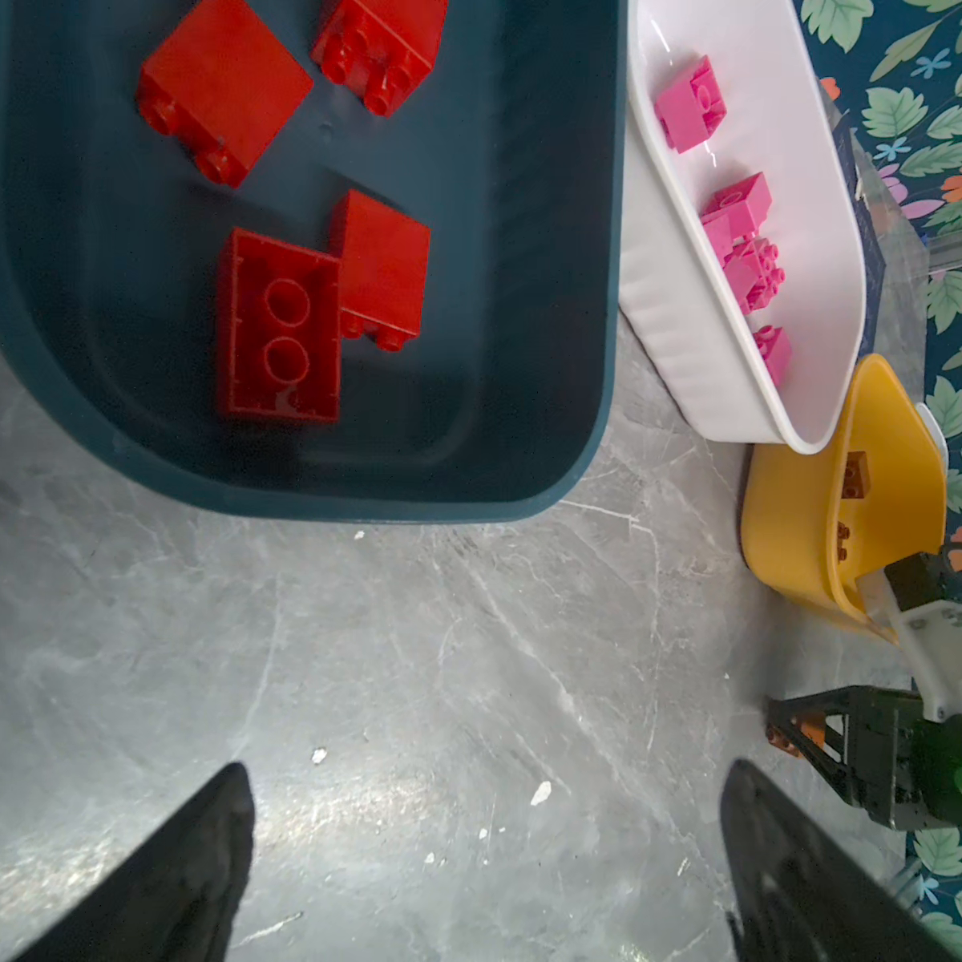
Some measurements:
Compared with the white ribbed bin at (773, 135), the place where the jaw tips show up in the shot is lower.
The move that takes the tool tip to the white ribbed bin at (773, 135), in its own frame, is 164mm right, 118mm up and 317mm forward.
